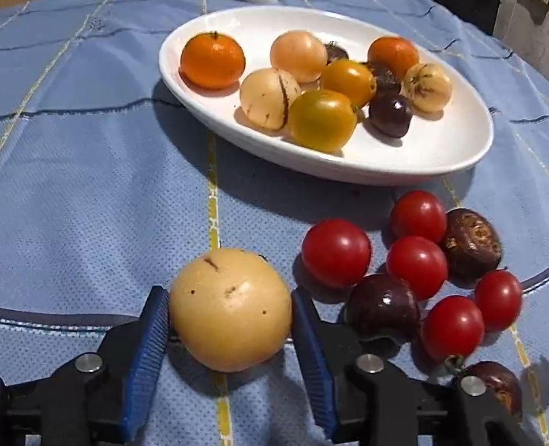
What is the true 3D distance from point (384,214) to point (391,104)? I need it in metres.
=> 0.077 m
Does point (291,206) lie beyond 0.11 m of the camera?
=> Yes
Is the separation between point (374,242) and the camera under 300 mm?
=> Yes
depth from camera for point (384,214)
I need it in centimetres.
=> 19.7 cm
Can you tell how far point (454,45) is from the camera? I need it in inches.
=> 15.7 in
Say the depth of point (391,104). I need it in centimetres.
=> 21.8 cm
